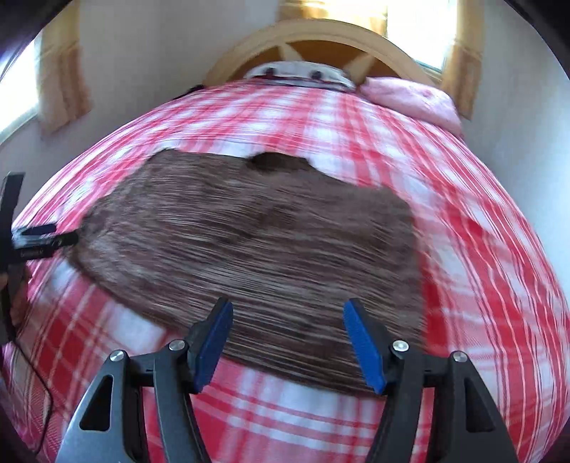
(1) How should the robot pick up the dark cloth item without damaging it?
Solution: Pinch an edge gently and lift slowly.
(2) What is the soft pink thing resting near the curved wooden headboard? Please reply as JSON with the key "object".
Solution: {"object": "pillow"}
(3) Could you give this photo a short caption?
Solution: A dark brown garment lies spread out on a bed with a red and white checked cover.
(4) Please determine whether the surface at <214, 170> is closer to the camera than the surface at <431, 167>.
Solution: yes
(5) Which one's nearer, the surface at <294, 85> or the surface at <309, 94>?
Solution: surface at <309, 94>
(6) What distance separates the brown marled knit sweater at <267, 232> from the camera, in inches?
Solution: 8.3
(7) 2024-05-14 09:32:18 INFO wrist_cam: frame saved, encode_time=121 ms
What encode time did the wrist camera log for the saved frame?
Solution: The logged encode time was 121 ms.
